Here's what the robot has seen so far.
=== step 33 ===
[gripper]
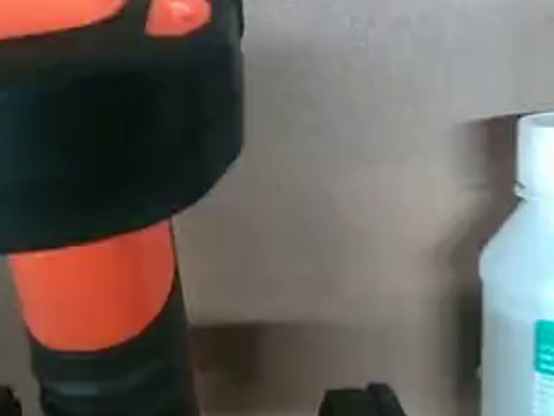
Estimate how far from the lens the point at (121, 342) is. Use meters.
0.129
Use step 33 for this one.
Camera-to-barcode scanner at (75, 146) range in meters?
0.101
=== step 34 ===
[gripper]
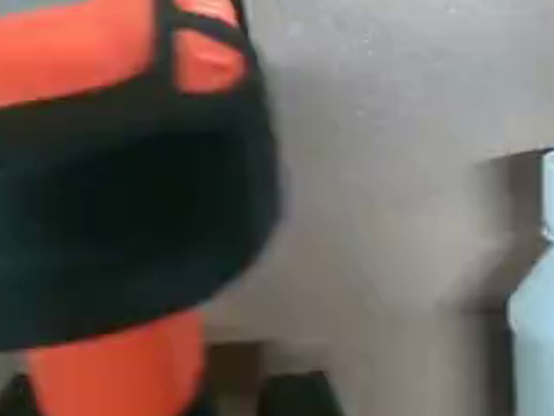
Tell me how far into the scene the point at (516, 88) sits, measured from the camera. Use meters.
0.183
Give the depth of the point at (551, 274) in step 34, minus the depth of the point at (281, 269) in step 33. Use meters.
-0.038
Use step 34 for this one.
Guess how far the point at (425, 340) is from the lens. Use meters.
0.199
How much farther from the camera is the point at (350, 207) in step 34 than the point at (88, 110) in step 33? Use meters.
0.089
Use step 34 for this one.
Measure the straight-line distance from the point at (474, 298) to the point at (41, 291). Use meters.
0.145
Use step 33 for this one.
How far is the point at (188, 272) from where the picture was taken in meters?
0.207
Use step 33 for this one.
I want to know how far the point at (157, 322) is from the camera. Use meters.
0.134
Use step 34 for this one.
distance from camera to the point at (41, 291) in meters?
0.076
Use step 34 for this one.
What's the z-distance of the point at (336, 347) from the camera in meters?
0.198
